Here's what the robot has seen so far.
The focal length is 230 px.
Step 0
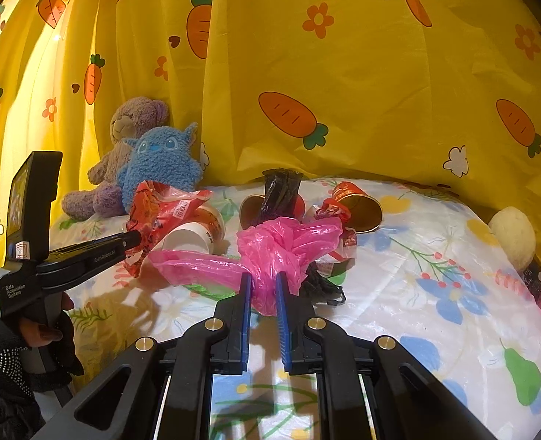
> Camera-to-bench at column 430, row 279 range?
21.7 centimeters
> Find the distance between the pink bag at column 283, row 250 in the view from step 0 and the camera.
14.4 centimeters
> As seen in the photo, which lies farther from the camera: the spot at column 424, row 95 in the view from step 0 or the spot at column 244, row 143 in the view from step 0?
the spot at column 244, row 143 in the view from step 0
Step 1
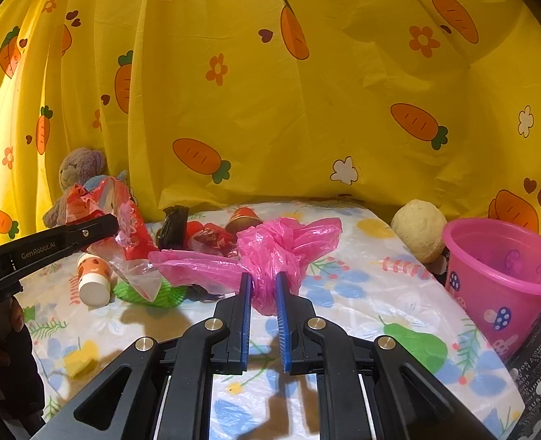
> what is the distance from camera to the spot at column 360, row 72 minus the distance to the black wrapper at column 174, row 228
12.0 centimeters
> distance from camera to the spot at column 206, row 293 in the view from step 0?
23.5 centimeters
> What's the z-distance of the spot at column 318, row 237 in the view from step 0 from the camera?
15.3 centimeters
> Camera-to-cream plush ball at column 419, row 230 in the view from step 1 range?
39.0 centimeters
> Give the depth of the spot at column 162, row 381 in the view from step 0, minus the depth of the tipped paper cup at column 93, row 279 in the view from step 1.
-19.3 centimeters
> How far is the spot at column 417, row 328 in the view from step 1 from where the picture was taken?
19.5 centimeters
